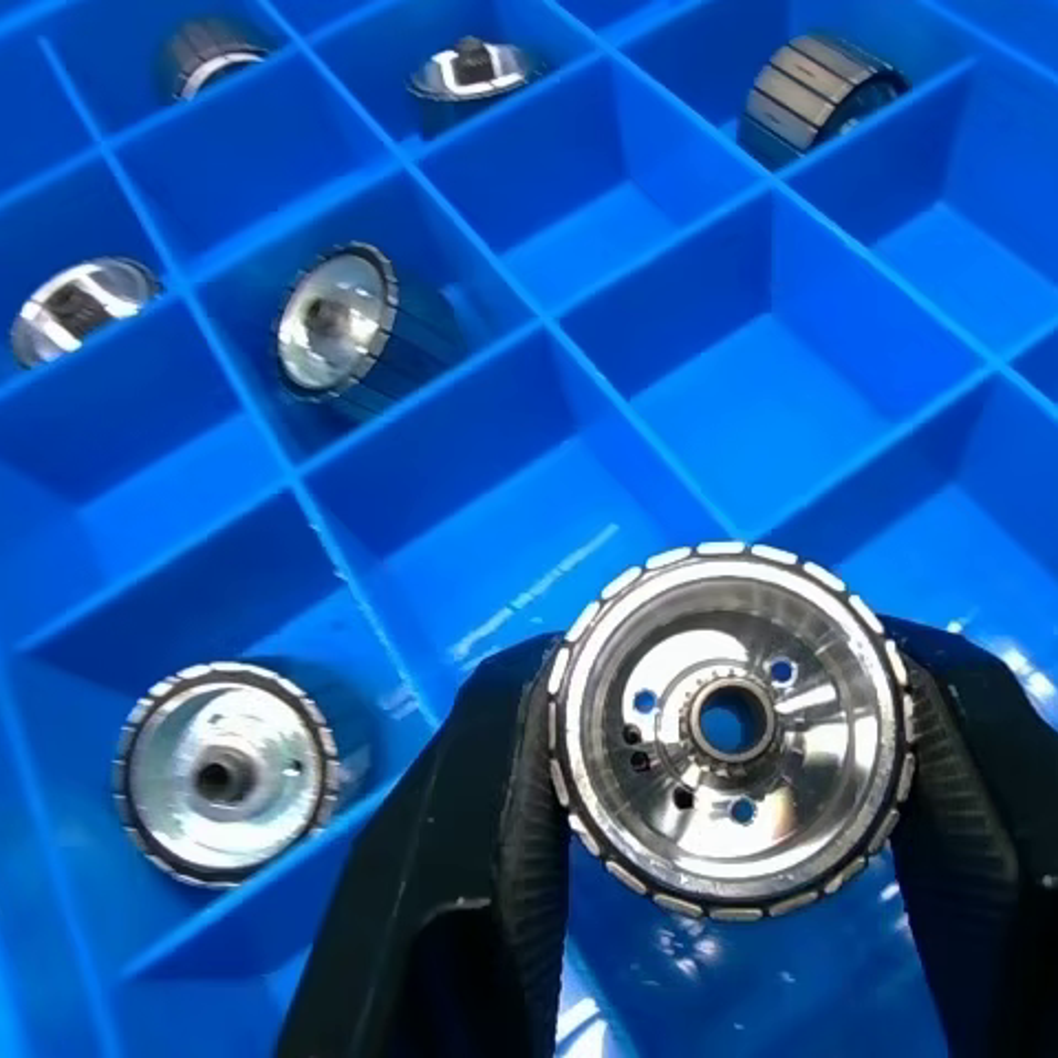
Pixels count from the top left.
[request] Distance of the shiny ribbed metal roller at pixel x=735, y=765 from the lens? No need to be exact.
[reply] About 9 centimetres from the camera.
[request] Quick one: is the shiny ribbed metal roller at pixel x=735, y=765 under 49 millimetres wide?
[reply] Yes.
